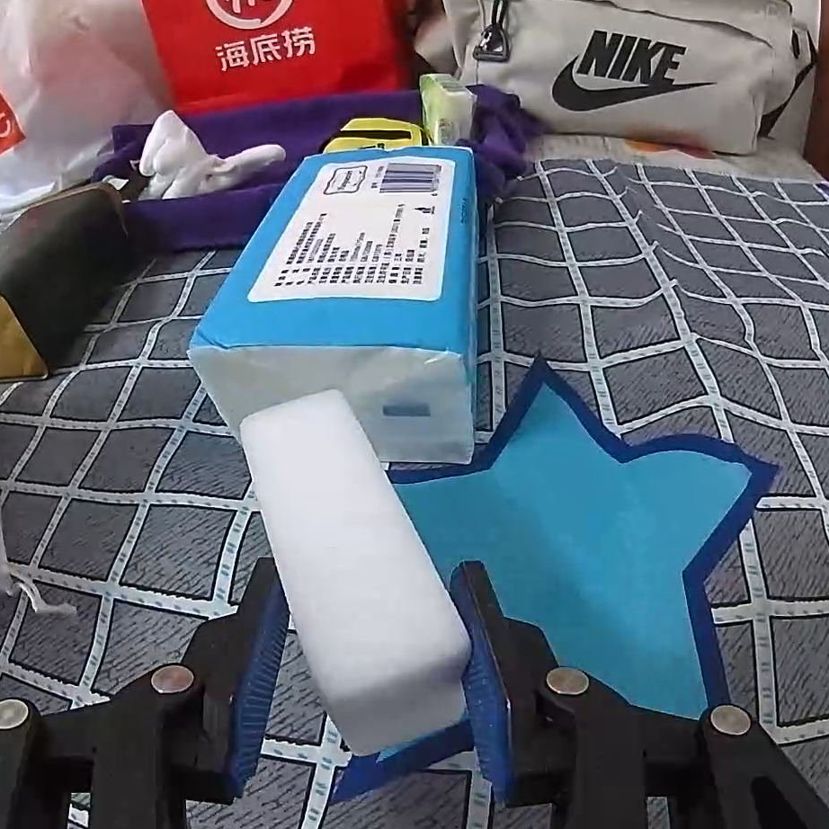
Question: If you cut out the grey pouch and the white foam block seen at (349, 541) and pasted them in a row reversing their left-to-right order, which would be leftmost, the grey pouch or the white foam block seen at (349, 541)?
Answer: the grey pouch

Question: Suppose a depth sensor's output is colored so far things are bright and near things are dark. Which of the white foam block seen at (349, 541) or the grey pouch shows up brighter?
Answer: the grey pouch

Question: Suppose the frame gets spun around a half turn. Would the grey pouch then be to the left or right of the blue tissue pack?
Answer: left

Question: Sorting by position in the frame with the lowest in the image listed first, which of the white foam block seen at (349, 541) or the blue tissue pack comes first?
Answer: the white foam block

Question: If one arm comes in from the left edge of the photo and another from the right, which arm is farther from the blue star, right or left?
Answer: left

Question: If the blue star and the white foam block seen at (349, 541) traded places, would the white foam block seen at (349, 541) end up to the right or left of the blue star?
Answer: right

